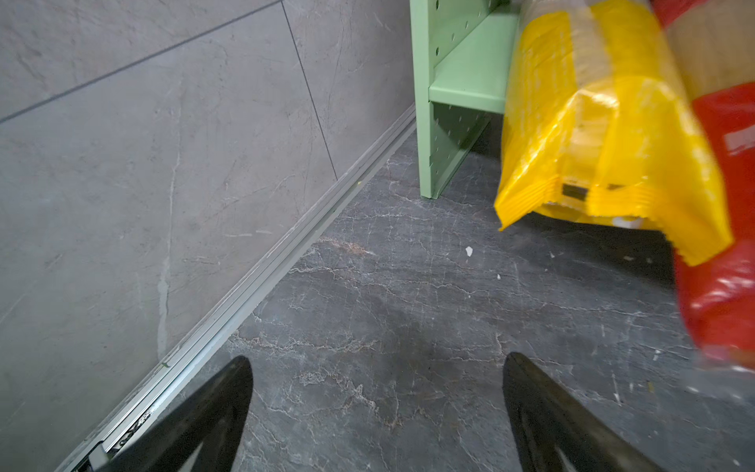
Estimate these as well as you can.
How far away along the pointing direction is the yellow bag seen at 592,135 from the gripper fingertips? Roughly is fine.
roughly 3 cm
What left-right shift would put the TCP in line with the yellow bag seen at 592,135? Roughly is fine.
8 cm to the right
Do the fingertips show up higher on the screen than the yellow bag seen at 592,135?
no
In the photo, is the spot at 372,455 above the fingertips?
no
